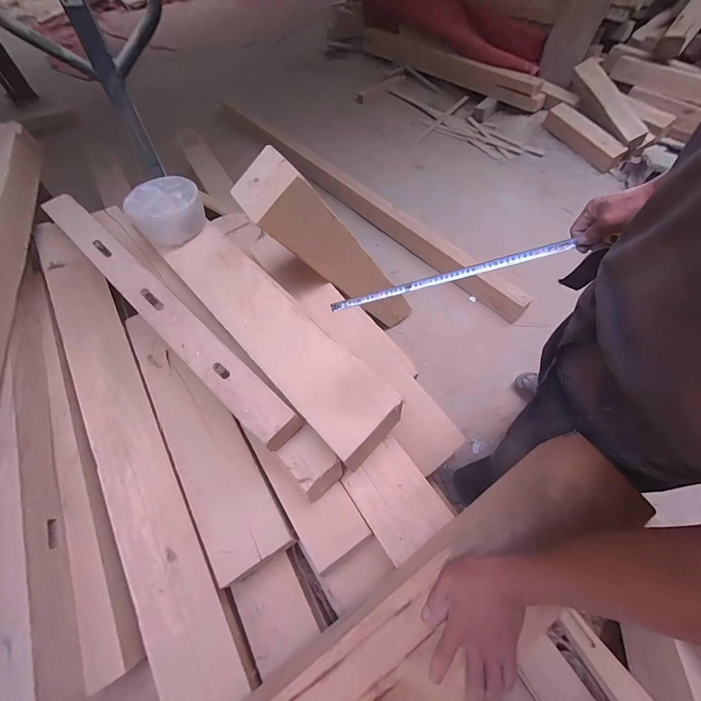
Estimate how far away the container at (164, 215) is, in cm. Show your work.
Edges: (123, 211), (205, 211)
Real size ≈ 20.7 cm
Apparent size = 205 - 123 = 82 px
Focal length ≈ 310 px
Distance = focal length * real size / apparent size = 310 * 20.7 / 82 = 78.3 cm
